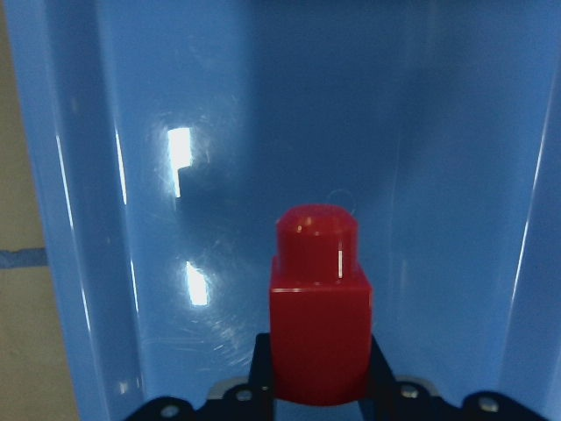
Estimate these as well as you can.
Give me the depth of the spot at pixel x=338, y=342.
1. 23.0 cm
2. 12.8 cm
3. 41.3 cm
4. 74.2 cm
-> 2
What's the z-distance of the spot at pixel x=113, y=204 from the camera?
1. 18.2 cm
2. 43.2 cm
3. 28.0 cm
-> 1
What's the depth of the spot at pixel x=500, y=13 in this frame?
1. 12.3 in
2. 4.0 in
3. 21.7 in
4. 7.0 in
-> 4
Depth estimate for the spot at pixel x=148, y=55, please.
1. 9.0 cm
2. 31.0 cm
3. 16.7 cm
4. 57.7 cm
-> 3
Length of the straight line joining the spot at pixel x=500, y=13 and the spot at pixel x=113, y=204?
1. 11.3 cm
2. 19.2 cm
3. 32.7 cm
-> 2
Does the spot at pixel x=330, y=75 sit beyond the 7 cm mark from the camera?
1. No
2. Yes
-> 2
